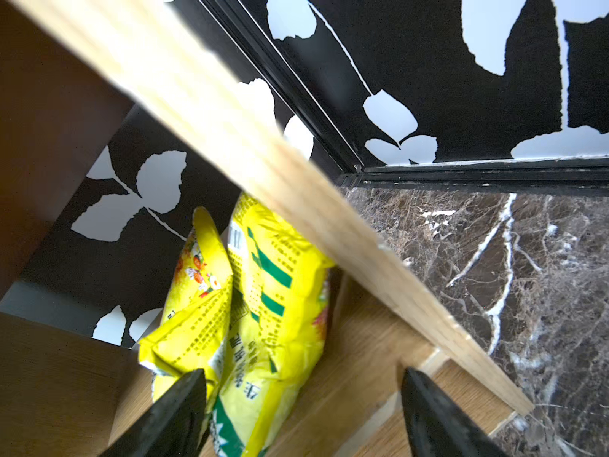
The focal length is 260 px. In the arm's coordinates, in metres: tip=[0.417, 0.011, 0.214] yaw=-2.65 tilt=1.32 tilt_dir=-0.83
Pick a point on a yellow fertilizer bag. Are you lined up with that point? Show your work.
Yellow fertilizer bag: pixel (276, 335)
Where the gripper would land, going straight down: (349, 397)
Error right in the picture ≈ -0.009 m
Error up in the picture ≈ 0.017 m
Picture right, in the arm's axes = (cos(yaw), sin(yaw)) = (cos(-2.65), sin(-2.65)) = (-0.882, -0.472)
Picture up, in the arm's axes = (-sin(yaw), cos(yaw)) = (0.472, -0.882)
Move = error right × picture right + error up × picture up = -0.009 × (-0.882, -0.472) + 0.017 × (0.472, -0.882) = (0.016, -0.011) m
Goal = tip + move = (0.417, 0.011) + (0.016, -0.011) = (0.433, 0.000) m
Distance to move = √(0.016² + (-0.011)²) = 0.019 m
Lined up (within 0.02 m)? 0.019 < 0.02, so yes
